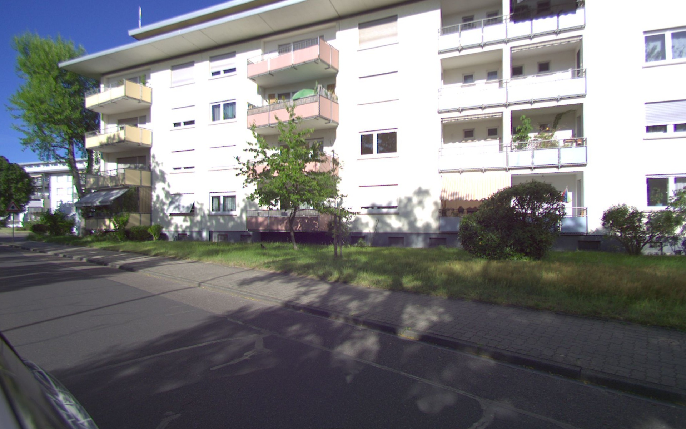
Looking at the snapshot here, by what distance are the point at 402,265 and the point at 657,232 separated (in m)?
11.3

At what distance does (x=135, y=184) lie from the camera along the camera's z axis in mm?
23131

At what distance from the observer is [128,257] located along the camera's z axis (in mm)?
14999

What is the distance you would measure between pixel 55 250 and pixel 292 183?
15.6 meters

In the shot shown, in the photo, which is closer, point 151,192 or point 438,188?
point 438,188

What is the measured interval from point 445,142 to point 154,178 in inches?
739

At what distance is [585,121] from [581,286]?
11493mm

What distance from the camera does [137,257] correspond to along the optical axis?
49.0ft

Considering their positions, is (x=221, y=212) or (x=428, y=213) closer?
(x=428, y=213)

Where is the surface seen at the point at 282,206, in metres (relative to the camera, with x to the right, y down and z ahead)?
(-2.43, -0.31, 15.63)

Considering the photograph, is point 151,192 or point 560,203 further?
point 151,192

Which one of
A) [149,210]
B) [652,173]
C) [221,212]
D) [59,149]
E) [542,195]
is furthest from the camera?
[59,149]

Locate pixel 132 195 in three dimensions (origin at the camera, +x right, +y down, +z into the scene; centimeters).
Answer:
(-1318, -109, 2292)

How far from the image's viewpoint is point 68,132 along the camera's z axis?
82.7 feet

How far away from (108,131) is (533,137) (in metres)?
27.9

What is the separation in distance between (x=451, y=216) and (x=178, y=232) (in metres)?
16.8

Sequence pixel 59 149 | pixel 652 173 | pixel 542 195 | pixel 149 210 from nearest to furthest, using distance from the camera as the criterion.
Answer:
1. pixel 542 195
2. pixel 652 173
3. pixel 149 210
4. pixel 59 149

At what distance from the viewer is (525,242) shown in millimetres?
10605

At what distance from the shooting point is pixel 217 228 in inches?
858

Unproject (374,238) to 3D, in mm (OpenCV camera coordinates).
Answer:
(1880, 1244, 17925)

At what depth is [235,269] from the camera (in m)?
10.8

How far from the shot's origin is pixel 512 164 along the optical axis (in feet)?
50.7

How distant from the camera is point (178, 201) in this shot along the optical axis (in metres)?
23.2
